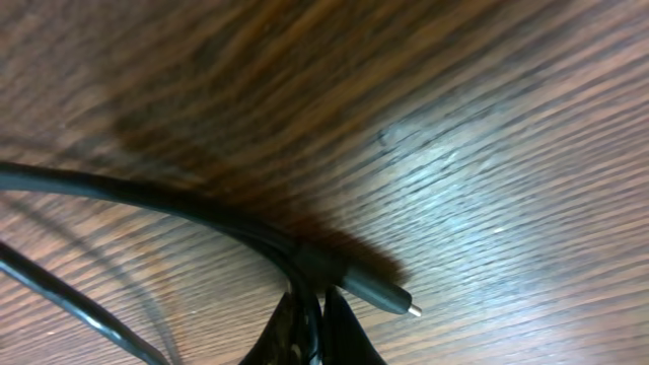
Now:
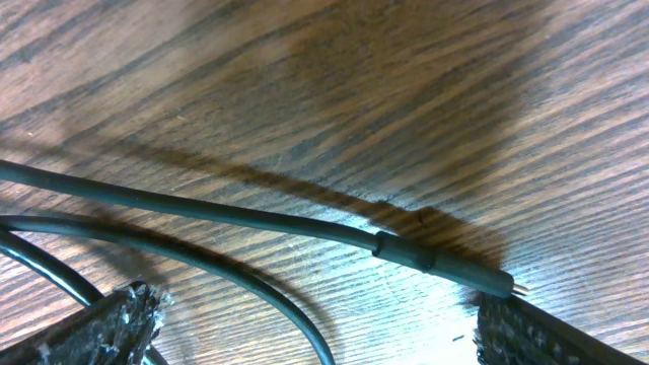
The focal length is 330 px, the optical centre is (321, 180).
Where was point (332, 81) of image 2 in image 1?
out of view
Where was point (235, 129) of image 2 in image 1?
[111, 29]
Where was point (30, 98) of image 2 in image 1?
out of view
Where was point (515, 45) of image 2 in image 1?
out of view
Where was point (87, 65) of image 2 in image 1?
out of view
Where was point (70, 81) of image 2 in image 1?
out of view
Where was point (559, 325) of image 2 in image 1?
on the gripper
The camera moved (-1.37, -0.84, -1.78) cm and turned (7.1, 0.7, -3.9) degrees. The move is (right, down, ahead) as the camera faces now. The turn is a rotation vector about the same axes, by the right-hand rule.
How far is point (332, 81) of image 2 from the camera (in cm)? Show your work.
In image 1: out of view, so can't triangulate
Estimated depth ≈ 6.5 cm
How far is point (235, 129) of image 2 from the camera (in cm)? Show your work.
In image 1: (111, 29)
Lens distortion: small
With the camera's turn undone = (111, 29) rotated by (-7.1, -0.7, 3.9) degrees = (125, 62)
Disparity in x = 125 - 235 = -110 px
Pixels from centre = 125 - 321 = -196 px
Depth = (focal length * move right - pixels from centre * move ahead) / disparity = (330 * (-1.37) - (-196) * (-1.78)) / (-110) = (-452.1 - 348.88) / (-110) = -800.98 / (-110) = 7.3 cm
